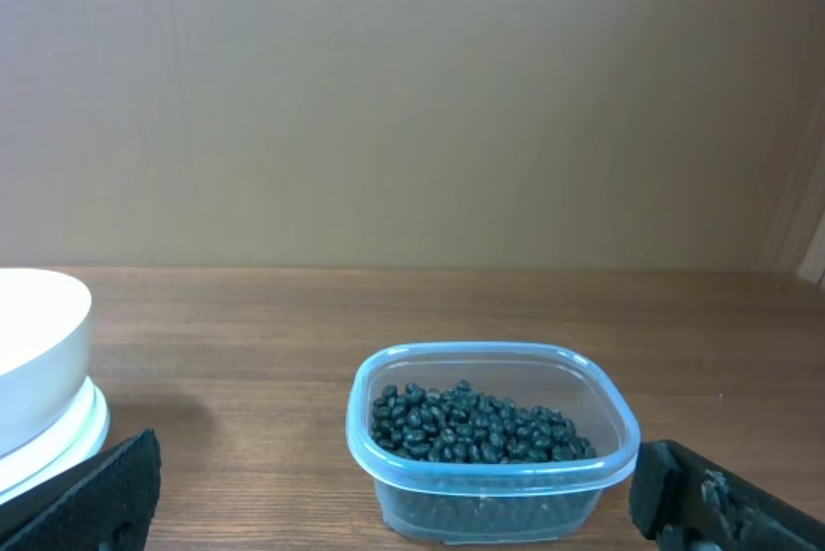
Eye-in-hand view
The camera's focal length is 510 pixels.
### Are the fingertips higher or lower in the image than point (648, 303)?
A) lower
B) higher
A

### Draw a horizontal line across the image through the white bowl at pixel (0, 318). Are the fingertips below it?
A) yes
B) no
A

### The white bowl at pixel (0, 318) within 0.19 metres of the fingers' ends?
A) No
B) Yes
A

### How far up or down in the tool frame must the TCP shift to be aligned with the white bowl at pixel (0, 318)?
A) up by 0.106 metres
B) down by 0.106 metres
B

